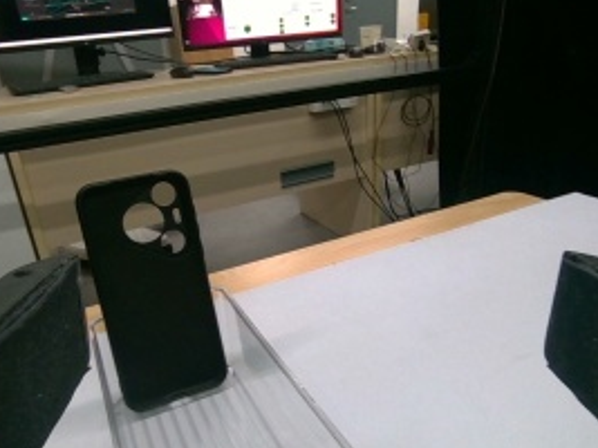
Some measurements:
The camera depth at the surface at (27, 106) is 1.2 meters.
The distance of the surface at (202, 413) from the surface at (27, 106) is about 1.2 meters.
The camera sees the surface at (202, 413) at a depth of 0.3 meters.
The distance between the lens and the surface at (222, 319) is 0.4 meters.
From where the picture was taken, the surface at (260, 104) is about 1.2 meters away.
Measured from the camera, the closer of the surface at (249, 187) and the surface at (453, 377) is the surface at (453, 377).
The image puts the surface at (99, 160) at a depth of 1.4 meters.
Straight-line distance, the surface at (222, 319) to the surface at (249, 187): 1.3 meters.
